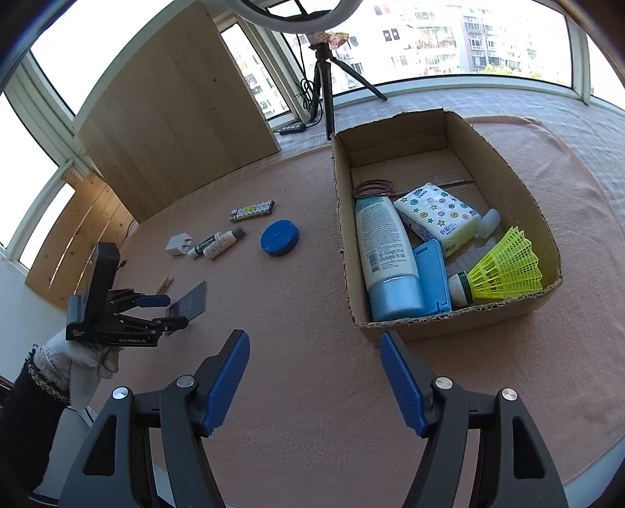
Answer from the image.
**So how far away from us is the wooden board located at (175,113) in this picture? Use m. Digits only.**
0.378

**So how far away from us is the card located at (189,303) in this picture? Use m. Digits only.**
0.324

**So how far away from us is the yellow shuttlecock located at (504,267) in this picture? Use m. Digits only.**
0.133

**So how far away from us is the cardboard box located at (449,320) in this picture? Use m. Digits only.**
0.129

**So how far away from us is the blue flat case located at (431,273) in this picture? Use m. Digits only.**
0.178

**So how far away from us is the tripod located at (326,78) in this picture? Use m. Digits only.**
0.332

